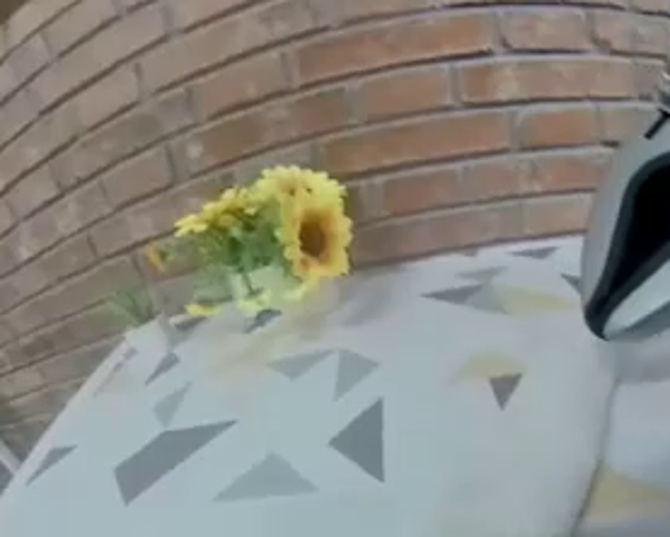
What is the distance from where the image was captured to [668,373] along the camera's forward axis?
0.660 ft

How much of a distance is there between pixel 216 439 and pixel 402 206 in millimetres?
367

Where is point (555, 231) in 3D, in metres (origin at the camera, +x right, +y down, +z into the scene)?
(0.307, -0.070, 0.480)

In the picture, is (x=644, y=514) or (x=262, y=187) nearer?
(x=644, y=514)

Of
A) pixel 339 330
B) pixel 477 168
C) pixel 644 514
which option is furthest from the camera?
pixel 477 168

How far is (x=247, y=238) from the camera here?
378mm

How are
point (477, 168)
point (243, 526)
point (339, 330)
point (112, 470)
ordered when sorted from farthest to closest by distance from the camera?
point (477, 168) > point (339, 330) > point (112, 470) > point (243, 526)

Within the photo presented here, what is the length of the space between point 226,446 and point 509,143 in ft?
1.560

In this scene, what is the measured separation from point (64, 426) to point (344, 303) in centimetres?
39.4

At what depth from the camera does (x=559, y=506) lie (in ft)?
0.462

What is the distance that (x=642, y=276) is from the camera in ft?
0.436

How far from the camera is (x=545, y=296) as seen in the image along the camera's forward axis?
1.149 feet

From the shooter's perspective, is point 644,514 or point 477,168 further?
point 477,168

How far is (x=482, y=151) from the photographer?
463 millimetres

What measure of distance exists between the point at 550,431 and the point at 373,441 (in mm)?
122

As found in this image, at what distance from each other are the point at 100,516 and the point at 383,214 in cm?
46.3

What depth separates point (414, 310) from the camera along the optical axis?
39.1cm

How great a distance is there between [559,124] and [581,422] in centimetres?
40.3

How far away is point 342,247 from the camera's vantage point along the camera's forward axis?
0.407 metres

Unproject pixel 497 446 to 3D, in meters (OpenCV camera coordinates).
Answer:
(0.102, 0.108, 0.194)

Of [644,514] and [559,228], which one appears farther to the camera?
[559,228]

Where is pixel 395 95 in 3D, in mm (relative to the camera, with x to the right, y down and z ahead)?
(68, -215, 455)

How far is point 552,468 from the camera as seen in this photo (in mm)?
165
